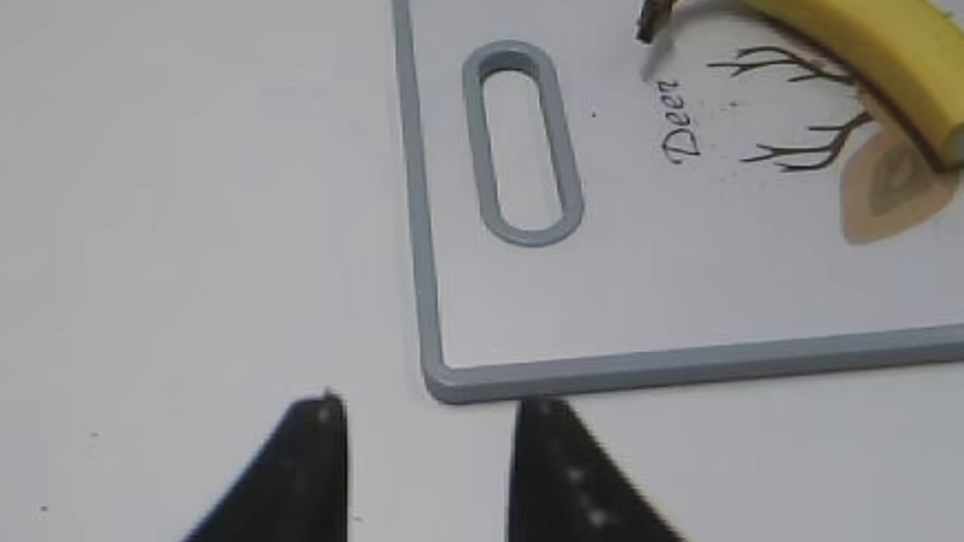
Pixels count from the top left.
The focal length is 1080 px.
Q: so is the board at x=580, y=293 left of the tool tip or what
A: No
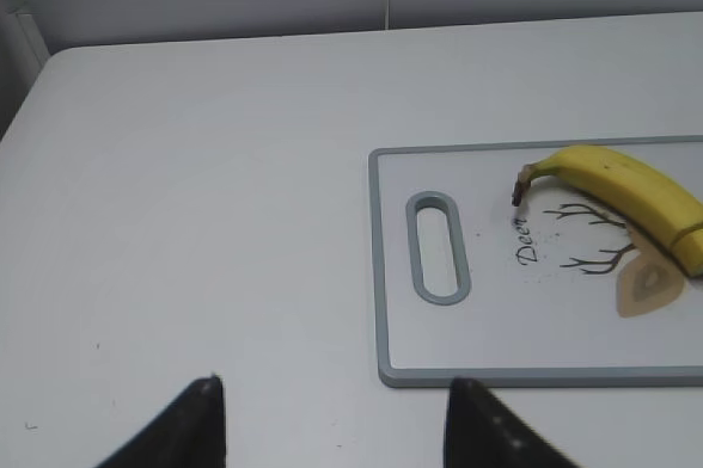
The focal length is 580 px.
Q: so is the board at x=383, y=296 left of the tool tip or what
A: No
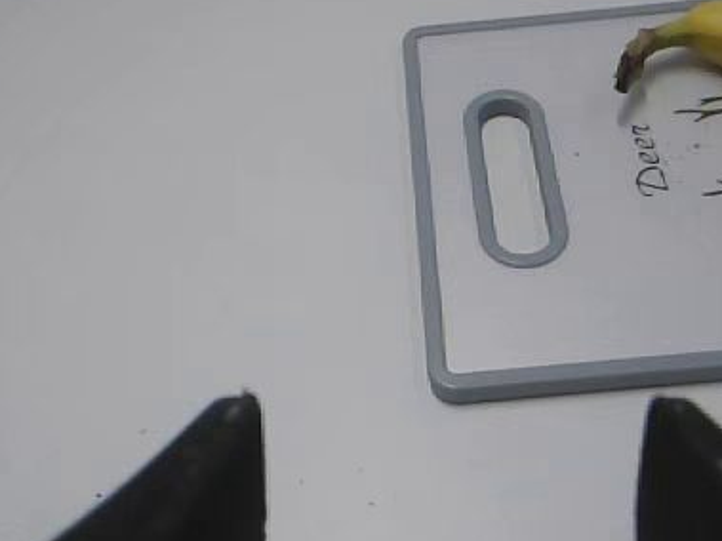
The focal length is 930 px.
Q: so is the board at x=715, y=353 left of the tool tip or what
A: No
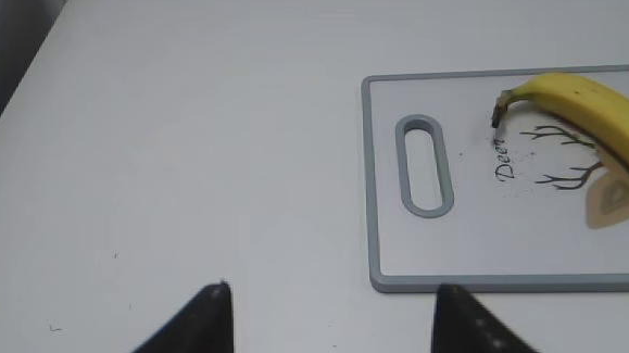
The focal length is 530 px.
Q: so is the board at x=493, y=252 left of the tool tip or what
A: No
